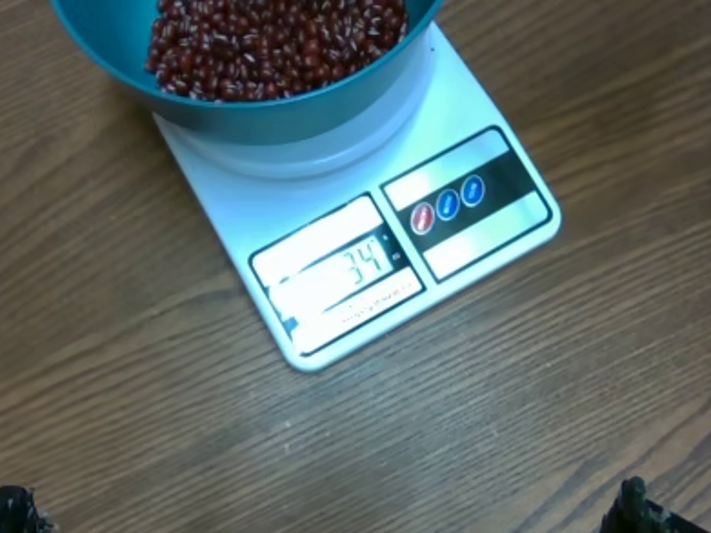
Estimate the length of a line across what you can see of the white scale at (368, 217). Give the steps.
Real size ≈ 15.1 cm
Opposite edges: (228, 250), (494, 104)
Size in pixels = √((494 - 228)² + (250 - 104)²) = 303 px
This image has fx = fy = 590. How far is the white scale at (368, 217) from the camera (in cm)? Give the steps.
Distance from the camera = focal length × real size / size in pixels = 590 × 15.1 / 303 = 29.4 cm
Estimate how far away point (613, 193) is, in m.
0.30
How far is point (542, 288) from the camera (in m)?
0.29
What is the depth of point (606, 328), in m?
0.29
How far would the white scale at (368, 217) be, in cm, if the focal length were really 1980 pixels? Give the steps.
Distance from the camera = focal length × real size / size in pixels = 1980 × 15.1 / 303 = 98.7 cm
